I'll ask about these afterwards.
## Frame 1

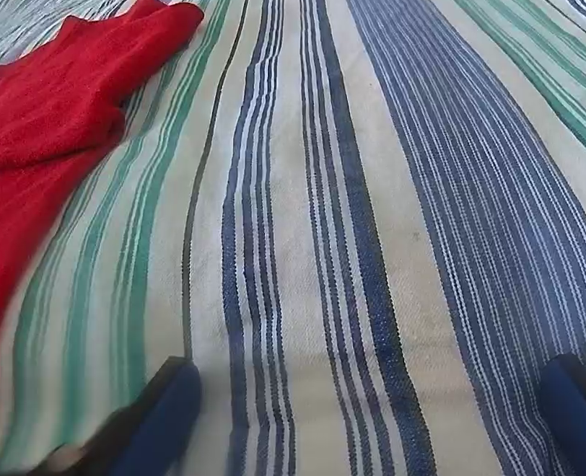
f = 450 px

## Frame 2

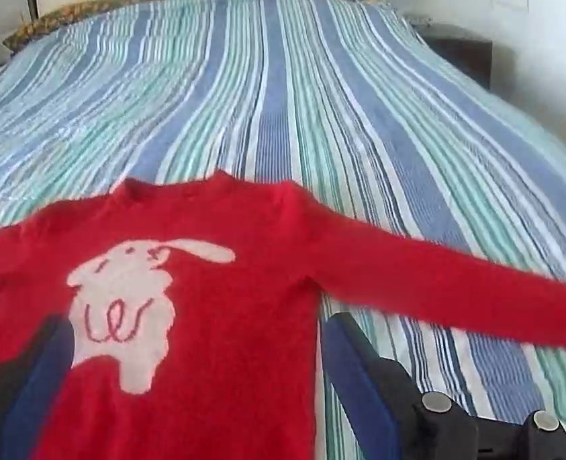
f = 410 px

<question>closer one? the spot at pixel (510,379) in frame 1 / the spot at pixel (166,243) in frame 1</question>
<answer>The spot at pixel (510,379) in frame 1.</answer>
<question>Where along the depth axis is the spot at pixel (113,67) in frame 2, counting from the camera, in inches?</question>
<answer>About 50.4 inches.</answer>
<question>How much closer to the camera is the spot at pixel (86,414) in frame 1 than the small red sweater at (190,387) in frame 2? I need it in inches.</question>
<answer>7.4 inches.</answer>
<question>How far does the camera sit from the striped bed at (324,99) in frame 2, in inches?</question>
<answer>About 34.0 inches.</answer>
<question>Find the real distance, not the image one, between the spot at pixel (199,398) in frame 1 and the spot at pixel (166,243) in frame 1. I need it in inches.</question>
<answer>About 2.4 inches.</answer>
